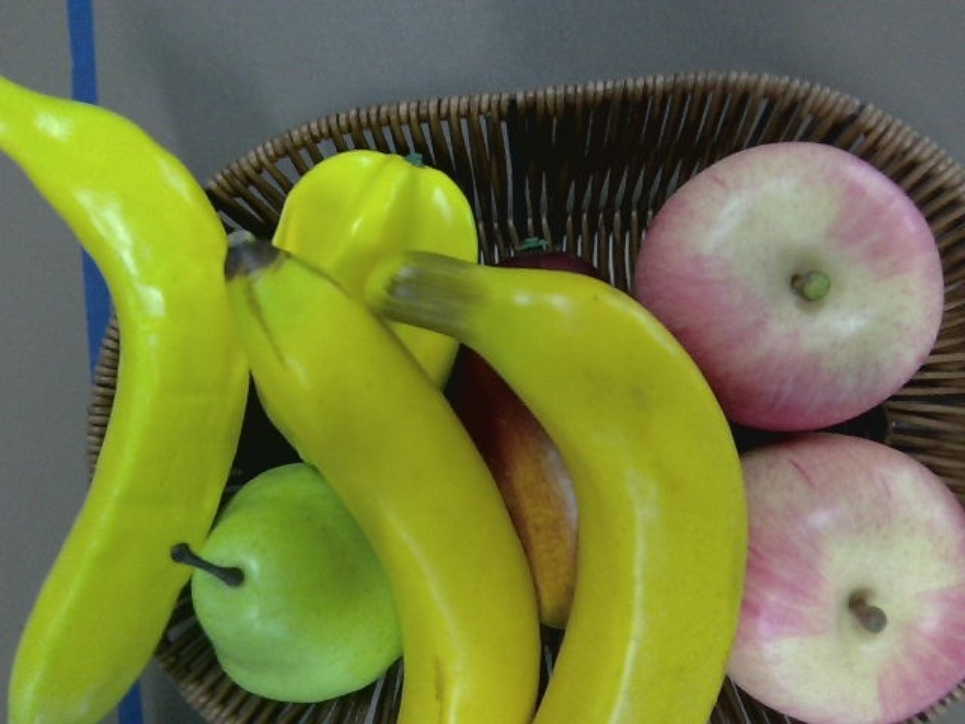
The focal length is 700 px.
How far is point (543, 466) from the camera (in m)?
0.20
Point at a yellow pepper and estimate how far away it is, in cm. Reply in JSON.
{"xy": [377, 228], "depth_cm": 19.2}
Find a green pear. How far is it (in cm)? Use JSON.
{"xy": [293, 613], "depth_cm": 18.8}
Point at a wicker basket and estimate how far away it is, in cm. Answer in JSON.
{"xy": [632, 138], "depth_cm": 22.9}
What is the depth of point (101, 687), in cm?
20.2
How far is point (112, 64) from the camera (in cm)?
26.8
